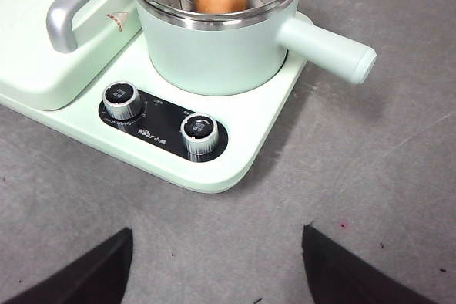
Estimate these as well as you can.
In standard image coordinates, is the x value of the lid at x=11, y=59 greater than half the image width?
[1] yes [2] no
[2] no
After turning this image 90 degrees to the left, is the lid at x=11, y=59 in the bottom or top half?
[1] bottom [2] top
[1] bottom
